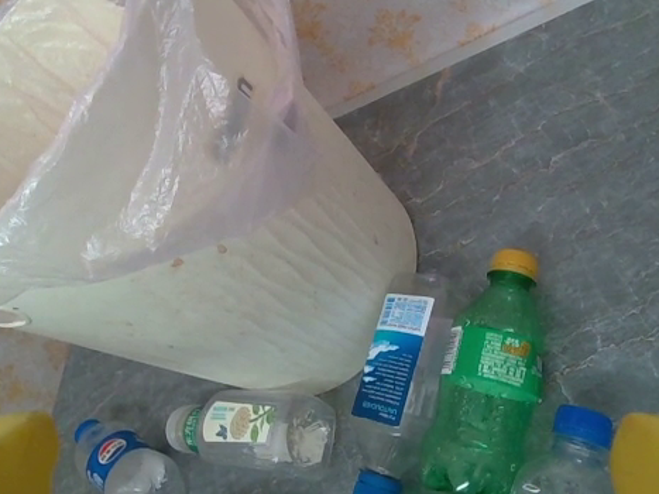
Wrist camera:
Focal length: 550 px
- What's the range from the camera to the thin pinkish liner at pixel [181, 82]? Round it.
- Approximately 23 cm
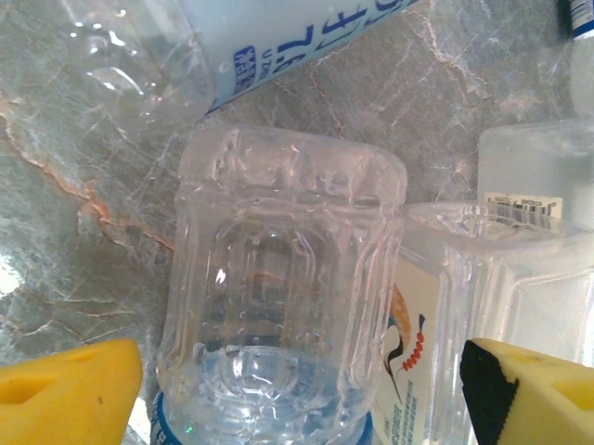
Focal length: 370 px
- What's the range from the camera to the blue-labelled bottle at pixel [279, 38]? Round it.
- Approximately 7 cm
